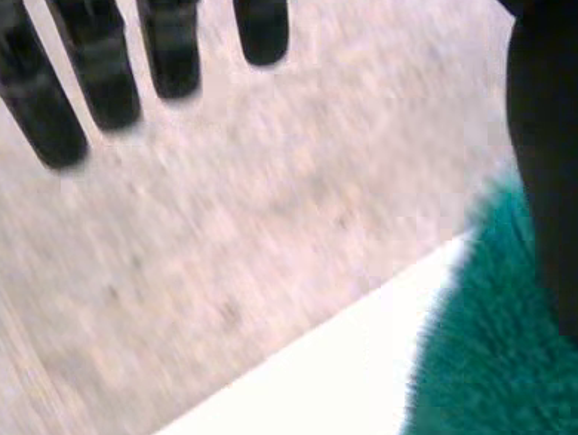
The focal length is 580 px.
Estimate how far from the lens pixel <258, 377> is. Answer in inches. 24.4 inches.
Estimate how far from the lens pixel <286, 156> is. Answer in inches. 28.8 inches.
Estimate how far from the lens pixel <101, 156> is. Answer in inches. 23.5 inches.
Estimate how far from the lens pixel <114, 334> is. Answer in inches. 22.6 inches.
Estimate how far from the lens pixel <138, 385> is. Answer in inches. 22.8 inches.
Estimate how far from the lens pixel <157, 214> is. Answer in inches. 24.5 inches.
